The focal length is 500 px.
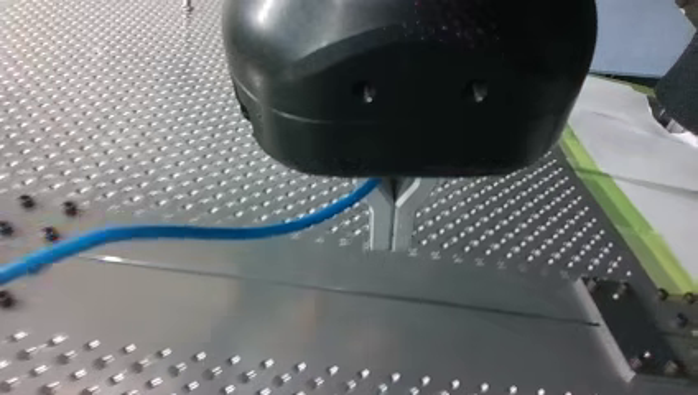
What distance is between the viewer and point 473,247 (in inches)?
17.49

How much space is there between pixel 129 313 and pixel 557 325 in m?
0.307

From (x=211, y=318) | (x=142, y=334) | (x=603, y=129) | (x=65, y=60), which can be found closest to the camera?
(x=142, y=334)

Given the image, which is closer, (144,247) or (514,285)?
(144,247)

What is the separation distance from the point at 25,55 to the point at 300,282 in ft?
1.415

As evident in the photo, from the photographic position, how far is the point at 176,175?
43.4 centimetres

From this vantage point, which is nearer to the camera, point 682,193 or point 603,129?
point 682,193

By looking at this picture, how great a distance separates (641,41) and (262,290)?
44.28 inches

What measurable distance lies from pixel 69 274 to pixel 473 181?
0.387 m

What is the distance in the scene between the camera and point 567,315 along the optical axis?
400 millimetres

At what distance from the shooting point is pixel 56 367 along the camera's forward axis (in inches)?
10.70

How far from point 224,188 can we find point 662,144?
70.6 cm

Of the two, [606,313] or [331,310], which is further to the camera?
[606,313]

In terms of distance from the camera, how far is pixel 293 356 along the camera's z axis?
0.311 m

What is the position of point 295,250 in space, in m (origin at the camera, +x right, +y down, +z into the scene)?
(-0.046, 0.030, 0.390)

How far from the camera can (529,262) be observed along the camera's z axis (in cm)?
44.5

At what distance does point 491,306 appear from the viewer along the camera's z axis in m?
0.388

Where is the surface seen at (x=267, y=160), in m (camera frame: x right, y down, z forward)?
(-0.084, -0.051, 0.483)

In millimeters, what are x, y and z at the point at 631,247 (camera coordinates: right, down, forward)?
(277, 35, 503)

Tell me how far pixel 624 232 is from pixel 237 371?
42.5 centimetres

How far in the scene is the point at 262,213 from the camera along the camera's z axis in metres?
0.419

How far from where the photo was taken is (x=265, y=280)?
35.7 cm

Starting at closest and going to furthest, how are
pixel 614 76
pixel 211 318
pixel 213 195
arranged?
pixel 211 318, pixel 213 195, pixel 614 76
